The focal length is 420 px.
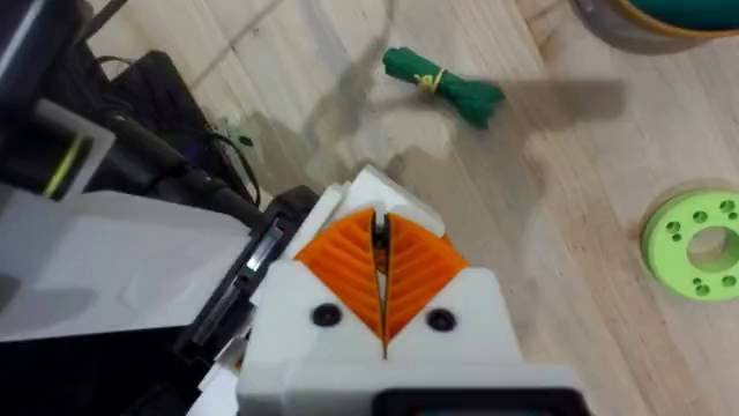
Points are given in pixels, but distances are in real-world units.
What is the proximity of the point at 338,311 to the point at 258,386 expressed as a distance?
0.103ft

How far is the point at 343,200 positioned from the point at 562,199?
0.231 metres

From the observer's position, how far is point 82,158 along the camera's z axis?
0.120 metres

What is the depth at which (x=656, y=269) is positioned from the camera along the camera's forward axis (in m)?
0.338

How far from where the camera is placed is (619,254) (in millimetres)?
360

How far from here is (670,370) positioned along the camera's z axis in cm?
37.4

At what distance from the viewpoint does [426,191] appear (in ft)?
1.247

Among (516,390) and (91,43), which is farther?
(91,43)

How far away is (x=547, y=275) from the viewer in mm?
376

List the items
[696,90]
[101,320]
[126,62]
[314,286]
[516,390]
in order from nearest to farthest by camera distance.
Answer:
[516,390] < [314,286] < [101,320] < [696,90] < [126,62]

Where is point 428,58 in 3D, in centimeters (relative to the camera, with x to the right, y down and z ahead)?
(4.5, -12.0, 35.4)

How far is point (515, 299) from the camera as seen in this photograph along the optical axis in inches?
15.24

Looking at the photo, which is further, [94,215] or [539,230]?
[539,230]

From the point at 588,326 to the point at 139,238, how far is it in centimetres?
36.9

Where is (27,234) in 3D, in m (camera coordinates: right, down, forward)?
(-0.111, 0.010, 0.135)

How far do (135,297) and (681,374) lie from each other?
435 millimetres

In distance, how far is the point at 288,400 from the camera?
0.094 metres

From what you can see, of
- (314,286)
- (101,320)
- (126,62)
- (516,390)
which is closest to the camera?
(516,390)

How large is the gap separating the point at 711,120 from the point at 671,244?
10.0 cm

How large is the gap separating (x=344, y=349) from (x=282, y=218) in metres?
0.111

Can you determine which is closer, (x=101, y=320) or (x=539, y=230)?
(x=101, y=320)

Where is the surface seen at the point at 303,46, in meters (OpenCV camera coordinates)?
(-0.063, -0.137, 0.372)

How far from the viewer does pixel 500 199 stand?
36.9 centimetres
